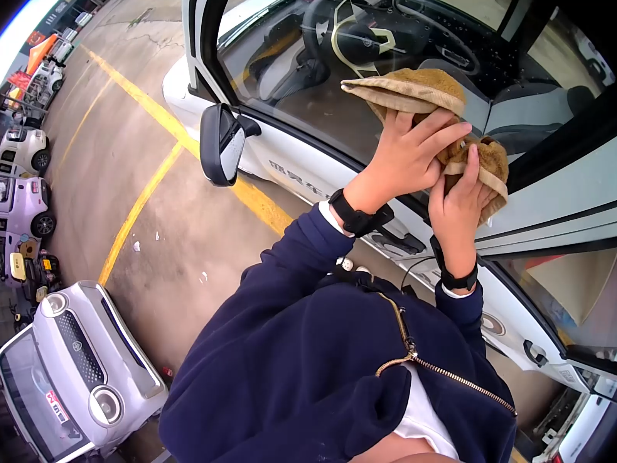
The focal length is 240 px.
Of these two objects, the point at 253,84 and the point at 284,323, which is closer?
the point at 284,323

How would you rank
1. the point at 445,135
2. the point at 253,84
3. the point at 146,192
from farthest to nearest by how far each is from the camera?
the point at 146,192
the point at 253,84
the point at 445,135

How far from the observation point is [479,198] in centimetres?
24.6

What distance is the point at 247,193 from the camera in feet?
5.027

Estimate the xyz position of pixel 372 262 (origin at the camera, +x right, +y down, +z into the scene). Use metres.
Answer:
(0.343, 0.164, 1.241)

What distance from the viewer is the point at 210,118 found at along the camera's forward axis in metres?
0.433

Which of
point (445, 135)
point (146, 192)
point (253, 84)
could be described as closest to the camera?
point (445, 135)

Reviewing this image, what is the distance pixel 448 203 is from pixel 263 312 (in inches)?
10.07

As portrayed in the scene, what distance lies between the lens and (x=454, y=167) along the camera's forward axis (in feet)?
0.769

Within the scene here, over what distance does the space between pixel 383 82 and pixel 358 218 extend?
175 millimetres

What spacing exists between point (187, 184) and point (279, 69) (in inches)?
48.65

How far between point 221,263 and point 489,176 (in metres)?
1.528

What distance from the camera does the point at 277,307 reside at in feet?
0.774

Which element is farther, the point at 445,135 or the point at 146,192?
the point at 146,192

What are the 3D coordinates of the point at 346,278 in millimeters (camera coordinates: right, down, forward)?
(78, 96, 478)

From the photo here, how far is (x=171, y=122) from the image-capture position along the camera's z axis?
173.8 centimetres

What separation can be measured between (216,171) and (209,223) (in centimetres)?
120.5

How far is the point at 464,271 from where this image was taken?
0.940 feet

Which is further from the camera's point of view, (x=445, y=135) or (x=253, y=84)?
(x=253, y=84)

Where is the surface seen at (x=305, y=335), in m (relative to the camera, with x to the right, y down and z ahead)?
(-0.002, 0.092, 0.197)

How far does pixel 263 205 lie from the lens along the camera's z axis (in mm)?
1503

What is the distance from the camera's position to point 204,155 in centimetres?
43.9

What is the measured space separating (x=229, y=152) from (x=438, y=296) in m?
0.524
